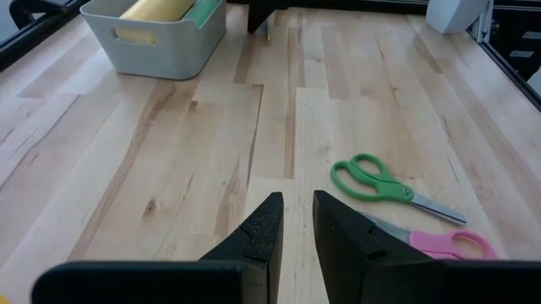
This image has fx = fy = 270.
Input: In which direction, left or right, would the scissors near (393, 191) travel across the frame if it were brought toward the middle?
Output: left
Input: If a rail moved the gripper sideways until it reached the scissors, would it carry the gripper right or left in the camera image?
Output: right
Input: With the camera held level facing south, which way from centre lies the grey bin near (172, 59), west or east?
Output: east
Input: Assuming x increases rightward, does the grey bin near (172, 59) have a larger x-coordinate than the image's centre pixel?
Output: no
